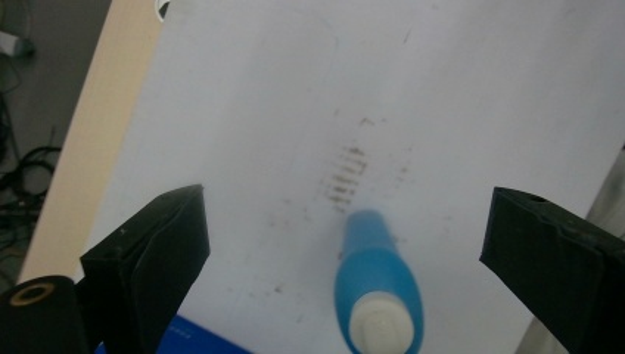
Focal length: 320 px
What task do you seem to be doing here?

Reaching to grasp a bottle

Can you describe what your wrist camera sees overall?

Two black gripper jaws are open at the left and right sides of the view, above a white surface with some dirty marks. A blue bottle with a white cap is on the surface near the bottom of the view, and part of a dark blue object shows at the lower left. Past a light wood-coloured edge on the left, there are dark cables on a grey floor.

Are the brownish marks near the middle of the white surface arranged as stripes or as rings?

Stripes

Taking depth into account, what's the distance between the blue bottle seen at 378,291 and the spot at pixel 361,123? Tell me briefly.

About 20.8 cm.

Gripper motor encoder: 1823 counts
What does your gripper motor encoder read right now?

My gripper motor encoder reads 1823 counts.

